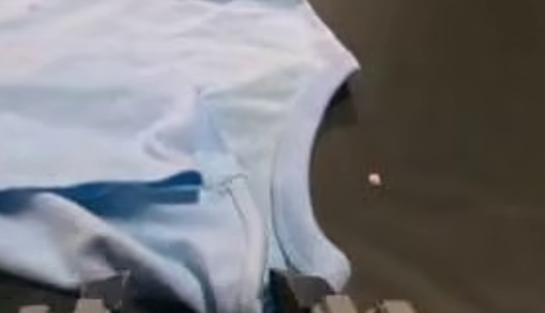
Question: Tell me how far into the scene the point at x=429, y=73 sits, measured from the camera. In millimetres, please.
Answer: 386

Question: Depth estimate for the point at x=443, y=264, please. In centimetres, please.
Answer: 26.8

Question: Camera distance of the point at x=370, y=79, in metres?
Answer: 0.376

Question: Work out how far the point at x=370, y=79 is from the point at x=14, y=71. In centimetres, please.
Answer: 19.7

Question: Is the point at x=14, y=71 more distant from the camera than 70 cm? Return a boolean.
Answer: False

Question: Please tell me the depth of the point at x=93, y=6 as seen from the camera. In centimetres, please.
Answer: 40.6

